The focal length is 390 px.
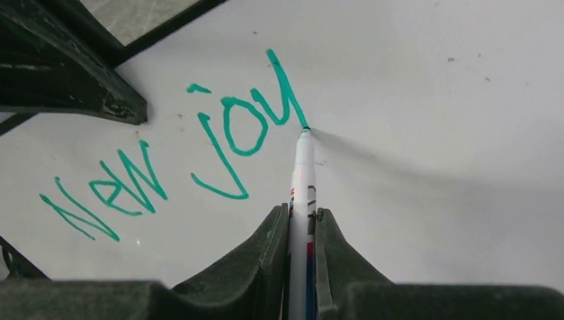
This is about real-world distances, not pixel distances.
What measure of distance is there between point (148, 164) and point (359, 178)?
0.360 feet

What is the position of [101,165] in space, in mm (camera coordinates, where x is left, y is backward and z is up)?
(96, -217, -3)

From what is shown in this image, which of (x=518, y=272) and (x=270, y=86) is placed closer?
(x=270, y=86)

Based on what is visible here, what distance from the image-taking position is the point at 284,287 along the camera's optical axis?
10.5 centimetres

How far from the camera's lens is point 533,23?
0.141 metres

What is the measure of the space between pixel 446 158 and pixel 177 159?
0.437ft

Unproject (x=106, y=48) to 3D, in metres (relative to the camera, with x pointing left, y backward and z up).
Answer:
(0.079, -0.184, 0.050)

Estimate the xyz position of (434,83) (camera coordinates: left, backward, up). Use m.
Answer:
(-0.065, -0.160, 0.032)

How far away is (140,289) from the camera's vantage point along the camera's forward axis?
35 millimetres

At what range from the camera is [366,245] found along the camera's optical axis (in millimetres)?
213

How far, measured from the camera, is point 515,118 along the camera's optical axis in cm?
16.1

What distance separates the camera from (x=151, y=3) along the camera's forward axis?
531 mm

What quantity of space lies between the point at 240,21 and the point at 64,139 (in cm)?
11.8

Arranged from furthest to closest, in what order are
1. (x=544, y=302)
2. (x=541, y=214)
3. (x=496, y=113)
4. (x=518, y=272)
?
(x=518, y=272) → (x=541, y=214) → (x=496, y=113) → (x=544, y=302)

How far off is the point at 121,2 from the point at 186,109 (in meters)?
0.452

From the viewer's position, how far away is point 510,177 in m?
0.175

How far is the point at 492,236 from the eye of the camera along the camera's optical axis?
0.195 m

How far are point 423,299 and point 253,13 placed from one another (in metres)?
0.149

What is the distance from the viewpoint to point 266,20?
16.1 cm

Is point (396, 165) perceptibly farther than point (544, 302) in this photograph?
Yes

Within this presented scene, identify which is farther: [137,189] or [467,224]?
[137,189]

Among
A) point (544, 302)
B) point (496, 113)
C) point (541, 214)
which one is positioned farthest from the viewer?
point (541, 214)

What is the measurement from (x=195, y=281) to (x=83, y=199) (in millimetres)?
180
